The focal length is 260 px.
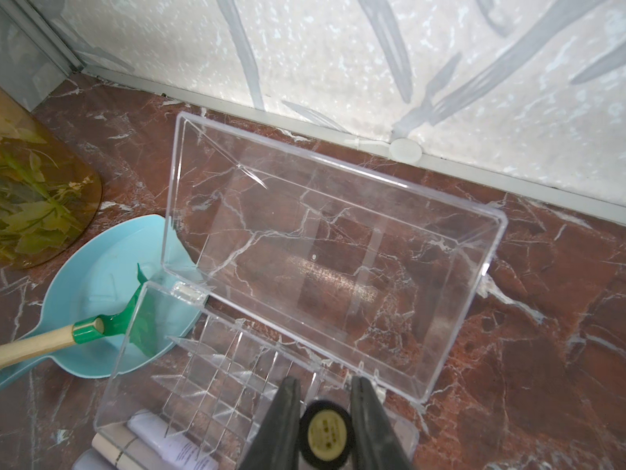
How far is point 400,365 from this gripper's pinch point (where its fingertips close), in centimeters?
15.6

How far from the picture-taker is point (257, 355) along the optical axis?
24.0cm

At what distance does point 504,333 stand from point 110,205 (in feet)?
1.459

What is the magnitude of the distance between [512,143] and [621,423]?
0.781ft

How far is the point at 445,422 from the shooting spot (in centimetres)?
20.3

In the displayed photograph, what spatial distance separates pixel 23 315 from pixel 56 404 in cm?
10.5

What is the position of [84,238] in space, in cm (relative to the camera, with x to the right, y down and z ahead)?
(-26.7, 0.4, 32.0)

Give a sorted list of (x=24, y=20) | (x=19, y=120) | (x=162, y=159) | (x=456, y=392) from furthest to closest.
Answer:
(x=24, y=20) → (x=162, y=159) → (x=19, y=120) → (x=456, y=392)

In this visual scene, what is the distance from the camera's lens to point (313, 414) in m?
0.096

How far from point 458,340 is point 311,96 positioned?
0.304 metres

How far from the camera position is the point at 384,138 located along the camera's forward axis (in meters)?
0.342

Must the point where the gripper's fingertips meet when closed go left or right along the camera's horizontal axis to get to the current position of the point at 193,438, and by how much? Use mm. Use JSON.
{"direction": "left", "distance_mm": 102}

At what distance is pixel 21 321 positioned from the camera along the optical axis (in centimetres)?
28.8

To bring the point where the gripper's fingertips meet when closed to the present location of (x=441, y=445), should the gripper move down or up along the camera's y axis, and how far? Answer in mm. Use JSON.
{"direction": "down", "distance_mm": 99}

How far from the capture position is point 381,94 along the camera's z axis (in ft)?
0.970

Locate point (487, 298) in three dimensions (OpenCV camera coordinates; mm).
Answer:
(159, 54, 235)

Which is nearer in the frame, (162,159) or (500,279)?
(500,279)

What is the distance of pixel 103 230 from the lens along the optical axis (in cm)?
32.2

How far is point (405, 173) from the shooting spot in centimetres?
29.7

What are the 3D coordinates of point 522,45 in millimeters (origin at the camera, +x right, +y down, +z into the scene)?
(170, -143, 208)

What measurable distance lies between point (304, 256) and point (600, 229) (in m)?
0.289

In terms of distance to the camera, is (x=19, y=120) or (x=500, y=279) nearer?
(x=500, y=279)

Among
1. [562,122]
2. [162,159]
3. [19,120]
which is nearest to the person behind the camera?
[562,122]

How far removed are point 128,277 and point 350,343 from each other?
240mm

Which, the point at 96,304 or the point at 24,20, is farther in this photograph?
the point at 24,20

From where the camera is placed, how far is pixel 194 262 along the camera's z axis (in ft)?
0.946

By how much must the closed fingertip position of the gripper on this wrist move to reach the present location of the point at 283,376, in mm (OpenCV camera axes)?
(-30, 63, 135)
